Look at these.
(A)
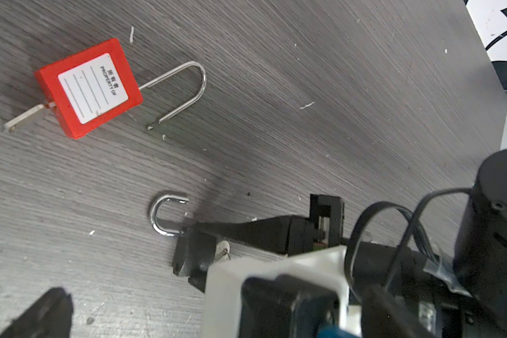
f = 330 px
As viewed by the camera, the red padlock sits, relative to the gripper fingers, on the left.
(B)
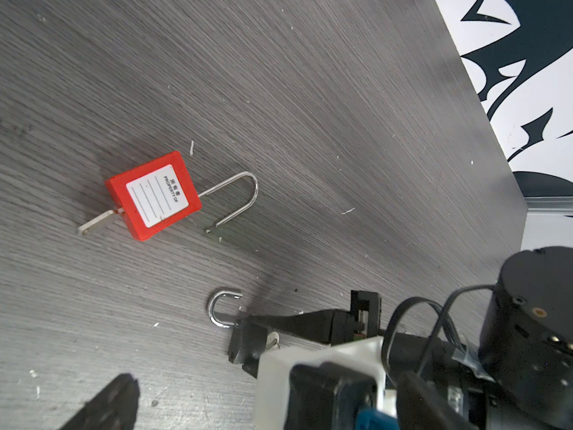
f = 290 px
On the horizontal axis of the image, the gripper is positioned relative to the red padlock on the right.
